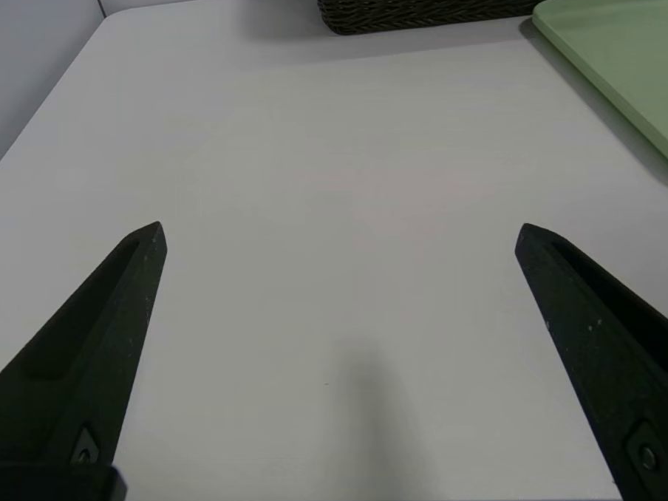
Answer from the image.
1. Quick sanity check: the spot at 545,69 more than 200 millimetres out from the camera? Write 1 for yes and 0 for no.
1
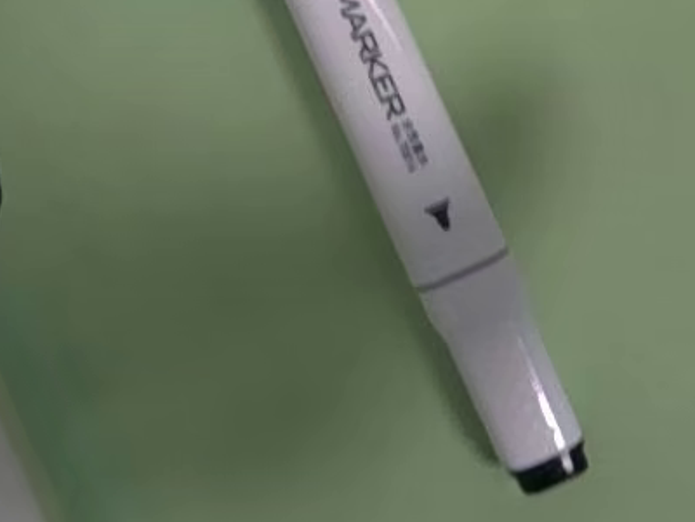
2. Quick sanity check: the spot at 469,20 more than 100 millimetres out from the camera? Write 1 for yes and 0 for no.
1
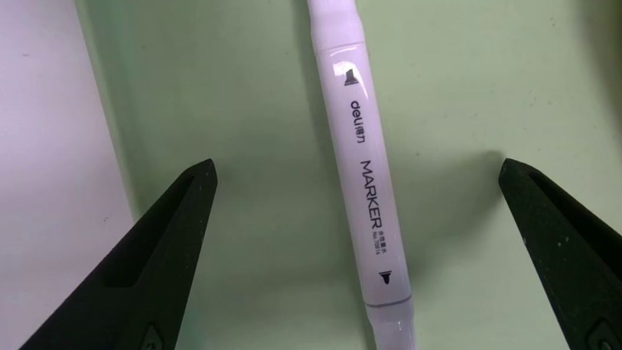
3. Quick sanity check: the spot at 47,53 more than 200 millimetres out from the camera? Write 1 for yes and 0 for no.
0
